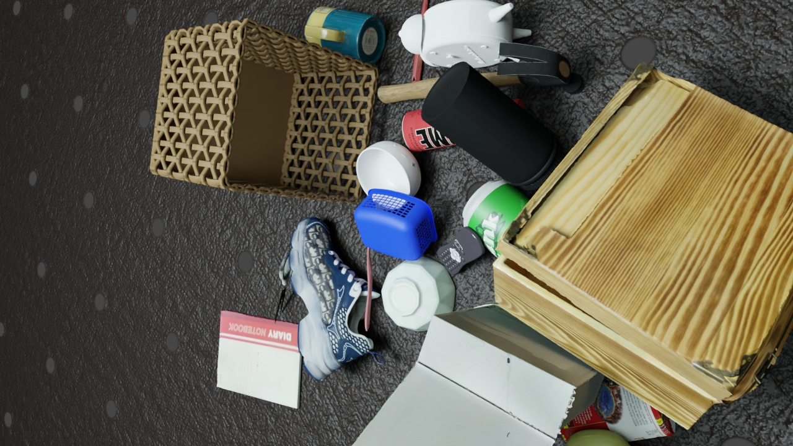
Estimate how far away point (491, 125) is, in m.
0.69
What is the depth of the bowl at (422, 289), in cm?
86.0
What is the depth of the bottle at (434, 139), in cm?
82.1
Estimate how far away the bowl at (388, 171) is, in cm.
87.6
